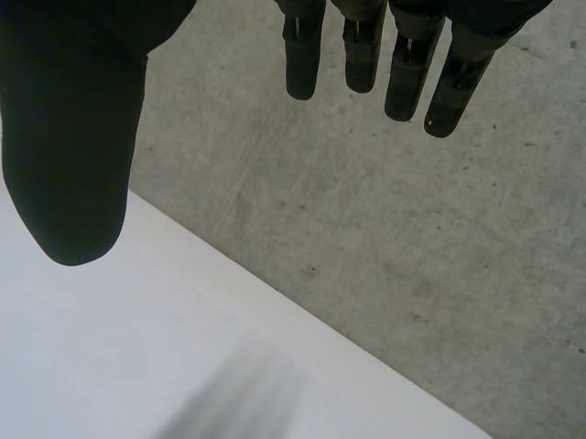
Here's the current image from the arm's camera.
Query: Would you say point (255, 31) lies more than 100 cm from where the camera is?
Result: nope
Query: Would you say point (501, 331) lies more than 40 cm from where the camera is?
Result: yep
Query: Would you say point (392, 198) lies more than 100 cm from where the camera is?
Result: nope
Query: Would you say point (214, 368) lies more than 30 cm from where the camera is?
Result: yep
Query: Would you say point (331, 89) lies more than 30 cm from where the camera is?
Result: yep
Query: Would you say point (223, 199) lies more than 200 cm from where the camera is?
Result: nope
